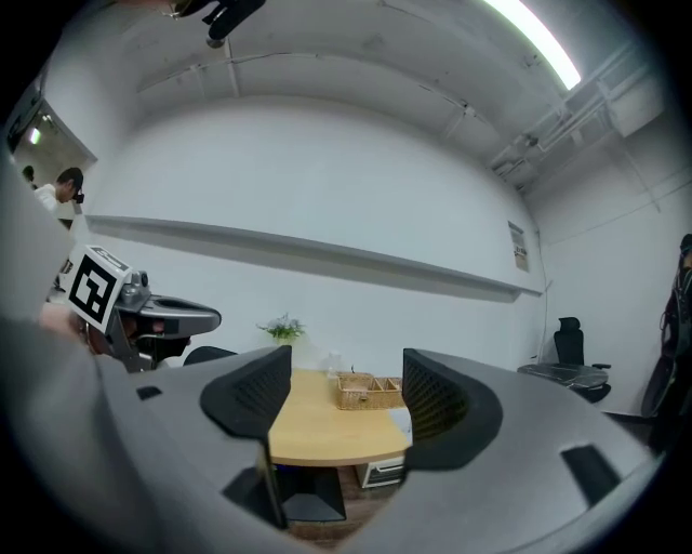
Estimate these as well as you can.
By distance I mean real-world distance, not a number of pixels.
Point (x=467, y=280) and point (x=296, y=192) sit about 150.2 cm from each other.
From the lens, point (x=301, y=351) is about 88.7 cm away.
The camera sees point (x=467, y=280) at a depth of 122.9 cm.
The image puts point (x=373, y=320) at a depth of 100.9 cm.
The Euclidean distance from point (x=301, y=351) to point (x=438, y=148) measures 221.6 cm.
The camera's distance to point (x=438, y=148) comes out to 134.2 cm.
